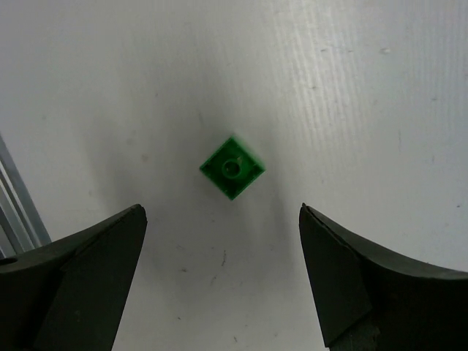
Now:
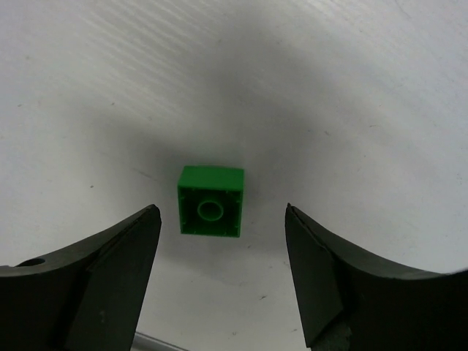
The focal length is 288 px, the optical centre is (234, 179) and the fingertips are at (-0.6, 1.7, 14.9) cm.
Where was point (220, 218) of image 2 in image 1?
[238, 176]
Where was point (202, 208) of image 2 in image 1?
[224, 167]
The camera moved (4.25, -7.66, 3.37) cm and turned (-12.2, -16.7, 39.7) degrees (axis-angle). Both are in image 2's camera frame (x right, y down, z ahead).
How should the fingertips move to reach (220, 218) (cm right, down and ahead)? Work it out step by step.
Match in image 1: (238, 176)
Lens distortion: small
Corrected for the turn = (238, 176) rotated by (12.2, 16.7, -39.7) degrees = (295, 85)
Shift in y = 85 - 218 = -133 px
Pixels from centre = 85 - 179 = -94 px
Depth = (focal length * move down - pixels from centre * move ahead) / shift = (288 * (-7.66) - (-94) * 3.37) / (-133) = (-2206.08 - (-316.78)) / (-133) = -1889.3 / (-133) = 14.2 cm
Right of the camera = (x - centre x) * depth / focal length = (220 - 234) * 14.2 / 288 = -0.7 cm
Down from the camera = (y - centre y) * depth / focal length = (218 - 179) * 14.2 / 288 = 1.9 cm
Offset = (right, down, depth) - fingertips = (-0.7, 1.9, 14.2) - (-0.6, 1.7, 14.9) = (-0.1, 0.2, -0.7) cm
Between the fingers? yes
